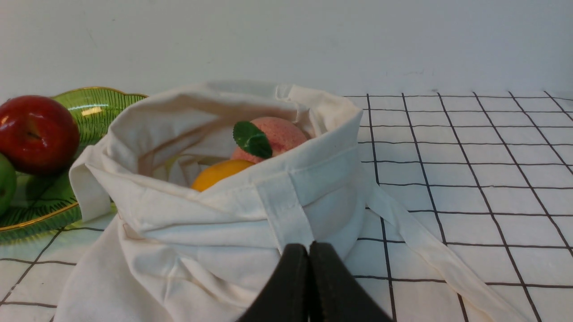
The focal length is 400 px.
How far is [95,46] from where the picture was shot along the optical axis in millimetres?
546

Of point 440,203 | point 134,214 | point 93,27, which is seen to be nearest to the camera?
point 134,214

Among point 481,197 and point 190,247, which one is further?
point 481,197

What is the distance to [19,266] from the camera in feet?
1.050

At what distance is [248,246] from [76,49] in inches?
17.29

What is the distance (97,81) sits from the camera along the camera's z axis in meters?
0.581

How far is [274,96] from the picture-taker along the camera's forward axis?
380 millimetres

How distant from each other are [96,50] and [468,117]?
0.500 m

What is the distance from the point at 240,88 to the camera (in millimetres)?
371

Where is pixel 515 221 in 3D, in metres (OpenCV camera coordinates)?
(0.204, 0.050, 0.363)

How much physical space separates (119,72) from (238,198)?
0.410 m

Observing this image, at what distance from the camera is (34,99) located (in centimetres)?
39.0

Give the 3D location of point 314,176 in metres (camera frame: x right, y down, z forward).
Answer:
(0.019, 0.007, 0.265)

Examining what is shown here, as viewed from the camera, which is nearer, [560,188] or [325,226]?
[325,226]

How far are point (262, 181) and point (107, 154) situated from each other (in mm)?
125

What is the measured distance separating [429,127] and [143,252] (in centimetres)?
36.9

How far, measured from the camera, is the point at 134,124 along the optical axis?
1.061ft

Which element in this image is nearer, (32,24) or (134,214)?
(134,214)

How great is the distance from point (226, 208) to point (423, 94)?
42.4cm

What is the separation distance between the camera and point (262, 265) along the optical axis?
0.863 ft

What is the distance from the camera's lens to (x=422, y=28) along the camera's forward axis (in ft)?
1.722

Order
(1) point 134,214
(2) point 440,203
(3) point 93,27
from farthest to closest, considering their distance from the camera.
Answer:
(3) point 93,27 > (2) point 440,203 > (1) point 134,214

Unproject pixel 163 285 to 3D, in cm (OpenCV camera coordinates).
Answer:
(-8.5, 8.4, 28.5)
